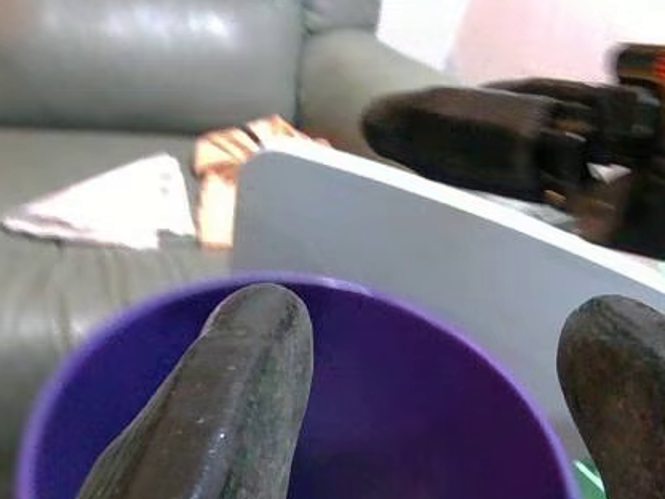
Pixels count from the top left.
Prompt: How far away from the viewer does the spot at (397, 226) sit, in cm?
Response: 49.8

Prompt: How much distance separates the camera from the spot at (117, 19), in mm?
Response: 928

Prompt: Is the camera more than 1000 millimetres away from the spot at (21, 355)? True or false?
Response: false

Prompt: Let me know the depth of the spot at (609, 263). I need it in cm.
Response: 46.0

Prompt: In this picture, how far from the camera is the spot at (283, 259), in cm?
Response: 54.4

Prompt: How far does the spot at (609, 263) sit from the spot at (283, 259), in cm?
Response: 25.8

